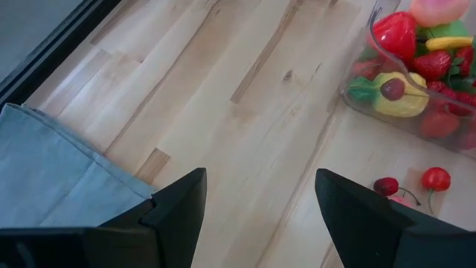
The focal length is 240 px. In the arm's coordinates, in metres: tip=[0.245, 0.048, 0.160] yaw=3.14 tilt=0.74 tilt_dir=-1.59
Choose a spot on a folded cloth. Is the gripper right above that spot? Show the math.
Folded cloth: pixel (52, 171)
Spot straight below the gripper: (248, 211)
Offset right in the picture ≈ -0.220 m
Offset up in the picture ≈ 0.043 m
Picture right, in the arm's axes = (cos(yaw), sin(yaw)) = (cos(3.14), sin(3.14)) = (-1.000, 0.002)
Picture up, in the arm's axes = (-sin(yaw), cos(yaw)) = (-0.002, -1.000)
Move = offset right × picture right + offset up × picture up = -0.220 × (-1.000, 0.002) + 0.043 × (-0.002, -1.000) = (0.220, -0.043) m
Goal = tip + move = (0.245, 0.048) + (0.220, -0.043) = (0.465, 0.005) m
Distance to move = √(0.220² + (-0.043)²) = 0.224 m
Lined up (within 0.02 m)? 0.224 ≥ 0.02, so no
